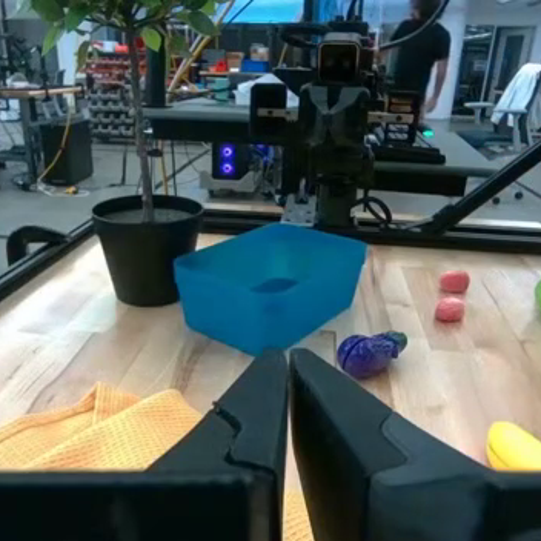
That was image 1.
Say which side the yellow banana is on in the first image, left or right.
right
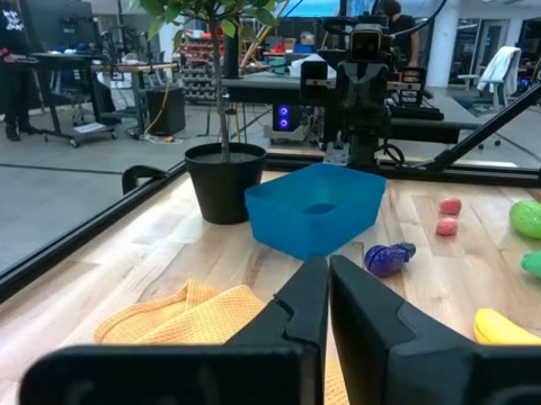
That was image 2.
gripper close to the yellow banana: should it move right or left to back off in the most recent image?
left
